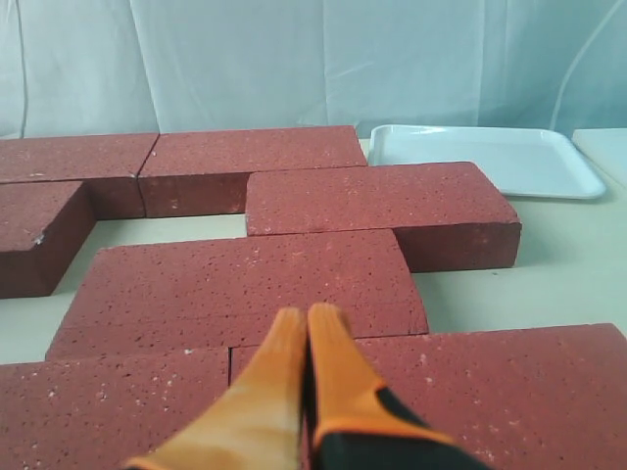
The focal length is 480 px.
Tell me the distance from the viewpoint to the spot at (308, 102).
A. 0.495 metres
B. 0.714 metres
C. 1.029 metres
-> B
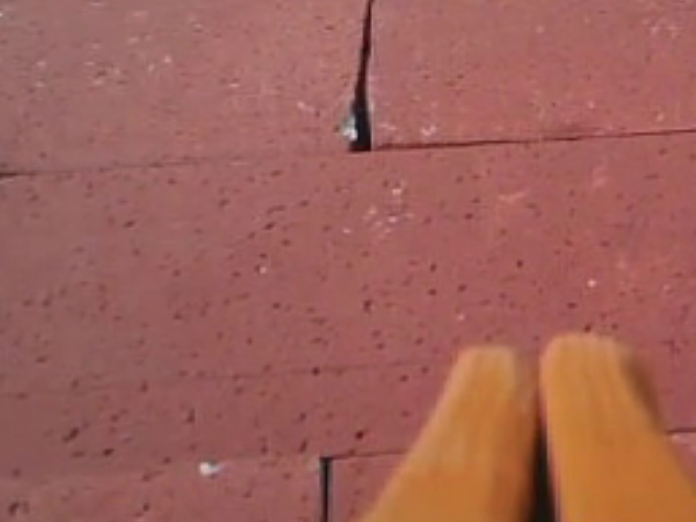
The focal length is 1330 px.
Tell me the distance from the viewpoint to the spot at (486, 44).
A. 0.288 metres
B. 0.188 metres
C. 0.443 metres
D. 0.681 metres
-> C
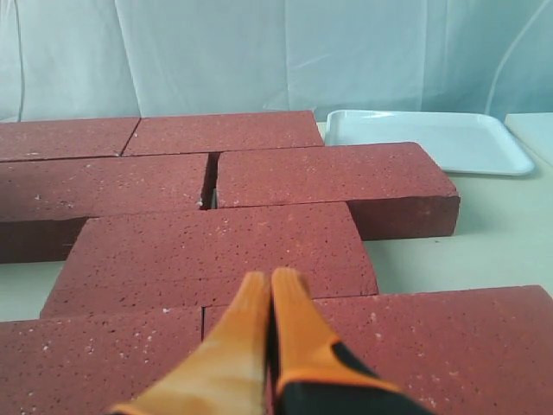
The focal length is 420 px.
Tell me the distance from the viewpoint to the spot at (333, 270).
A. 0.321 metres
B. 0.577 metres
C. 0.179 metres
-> A
